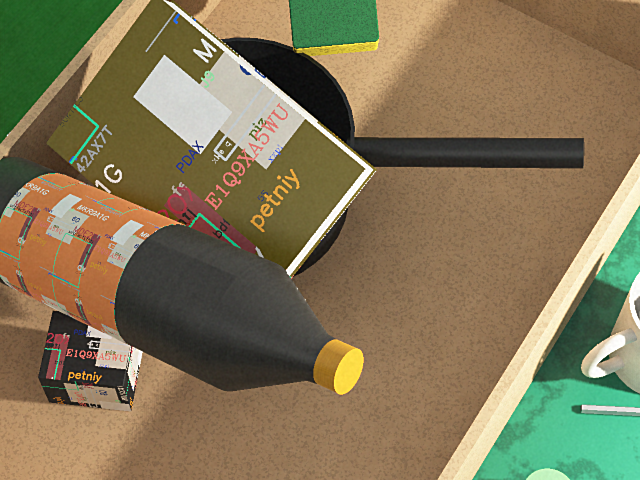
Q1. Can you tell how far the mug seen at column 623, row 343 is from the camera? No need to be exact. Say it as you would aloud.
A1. one hundred five centimetres

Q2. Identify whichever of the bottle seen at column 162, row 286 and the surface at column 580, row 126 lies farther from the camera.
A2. the surface at column 580, row 126

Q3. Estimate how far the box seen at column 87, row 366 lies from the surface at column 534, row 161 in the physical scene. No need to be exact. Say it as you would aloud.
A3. thirty-five centimetres

